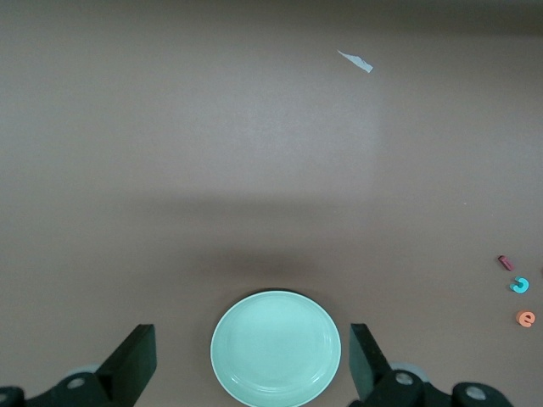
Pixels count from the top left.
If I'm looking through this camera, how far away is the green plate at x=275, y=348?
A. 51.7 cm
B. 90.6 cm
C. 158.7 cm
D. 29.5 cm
A.
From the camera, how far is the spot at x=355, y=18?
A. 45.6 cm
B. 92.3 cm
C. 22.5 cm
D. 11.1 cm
A.
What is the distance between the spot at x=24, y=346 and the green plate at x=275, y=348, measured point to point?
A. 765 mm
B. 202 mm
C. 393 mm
C.
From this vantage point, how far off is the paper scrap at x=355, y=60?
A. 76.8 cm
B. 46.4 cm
B.
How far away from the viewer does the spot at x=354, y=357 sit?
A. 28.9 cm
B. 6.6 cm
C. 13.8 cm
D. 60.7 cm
C.
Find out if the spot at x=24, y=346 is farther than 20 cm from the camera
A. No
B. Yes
B.
